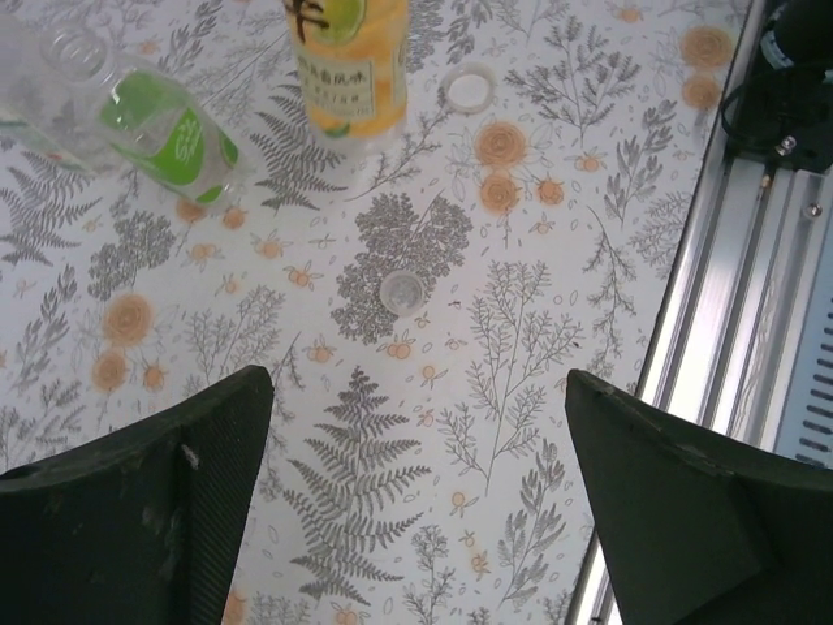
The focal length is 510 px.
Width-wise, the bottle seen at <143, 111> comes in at 58 mm.
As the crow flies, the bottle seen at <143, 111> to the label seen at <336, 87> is 131 mm.
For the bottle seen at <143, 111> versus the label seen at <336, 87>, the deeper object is the bottle.
